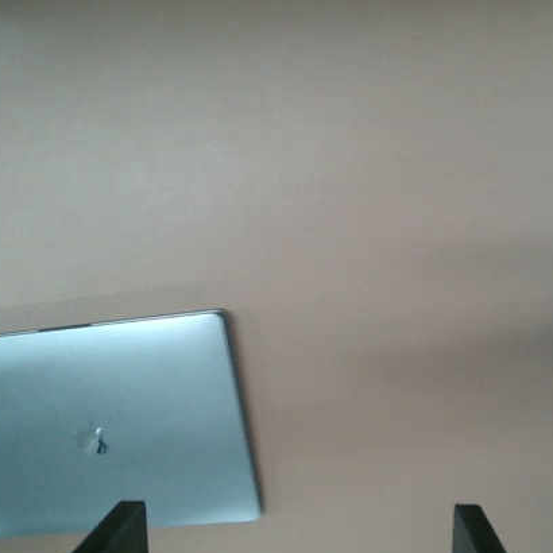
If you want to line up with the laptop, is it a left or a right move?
left
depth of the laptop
approximately 49.9 centimetres
